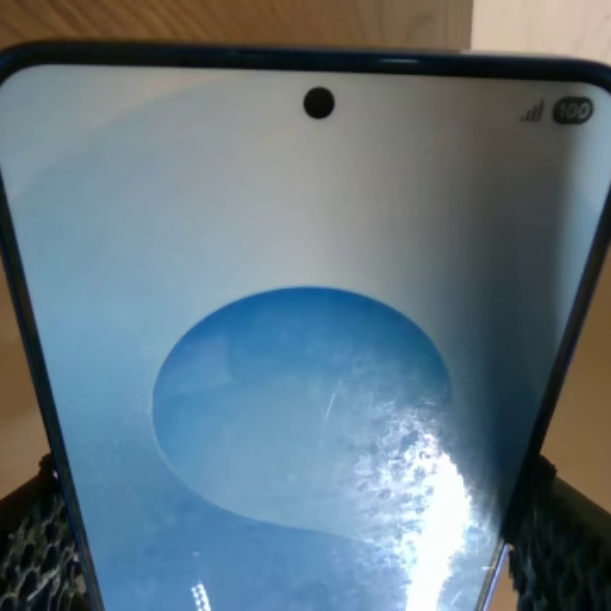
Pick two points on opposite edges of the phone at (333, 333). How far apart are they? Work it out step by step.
True size ≈ 7.4 cm
Opposite edges: (19, 323), (573, 341)
Size in pixels = √((573 - 19)² + (341 - 323)²) = 554 px
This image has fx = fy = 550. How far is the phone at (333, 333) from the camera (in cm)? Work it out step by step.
Distance = focal length × true size / size in pixels = 550 × 7.4 / 554 = 7.3 cm
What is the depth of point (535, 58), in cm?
6.0
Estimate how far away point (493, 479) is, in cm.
8.5
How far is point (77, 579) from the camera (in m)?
0.097
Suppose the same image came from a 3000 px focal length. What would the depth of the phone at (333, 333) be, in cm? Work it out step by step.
Distance = focal length × true size / size in pixels = 3000 × 7.4 / 554 = 40.1 cm
